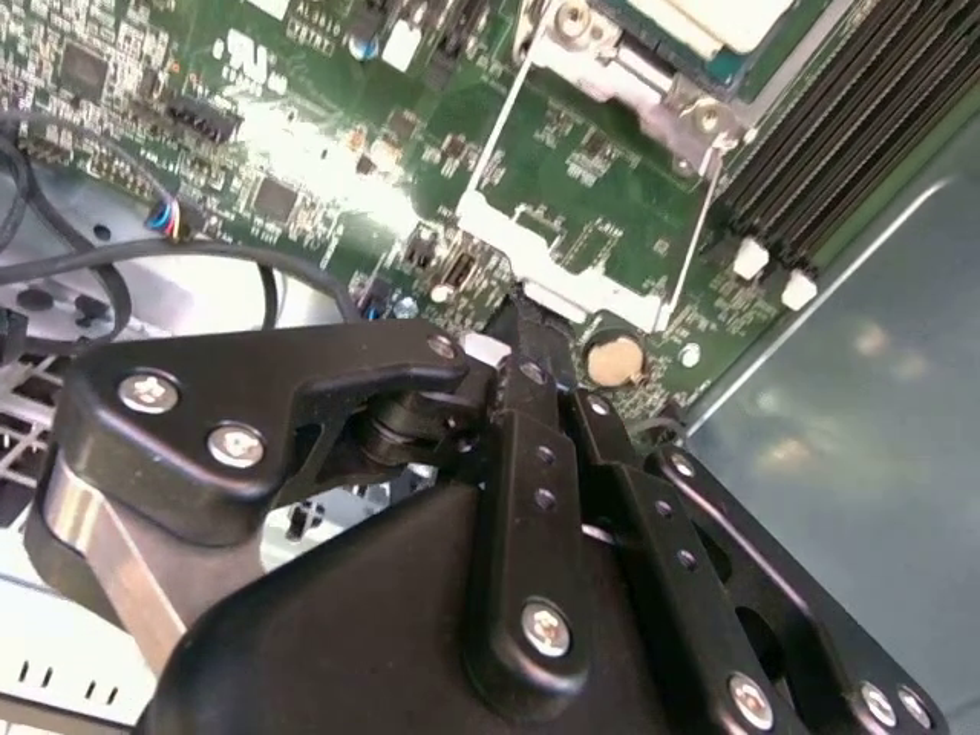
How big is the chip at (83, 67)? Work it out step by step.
Real size: about 1.2 cm
Opposite edges: (75, 94), (89, 51)
Apparent size = sqrt((89 - 75)^2 + (94 - 51)^2) = 45 px
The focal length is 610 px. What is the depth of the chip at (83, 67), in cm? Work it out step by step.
Distance = focal length * real size / apparent size = 610 * 1.2 / 45 = 16.3 cm
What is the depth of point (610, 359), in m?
0.210
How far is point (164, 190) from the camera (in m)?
0.167
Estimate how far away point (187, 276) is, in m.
0.211
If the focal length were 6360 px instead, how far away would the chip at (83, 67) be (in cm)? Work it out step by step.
Distance = focal length * real size / apparent size = 6360 * 1.2 / 45 = 169.6 cm
